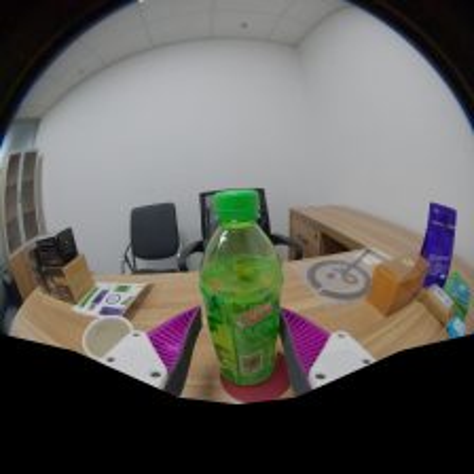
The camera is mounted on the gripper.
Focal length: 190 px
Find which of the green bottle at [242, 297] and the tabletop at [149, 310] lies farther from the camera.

the tabletop

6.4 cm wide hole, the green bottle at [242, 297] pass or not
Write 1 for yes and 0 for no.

1

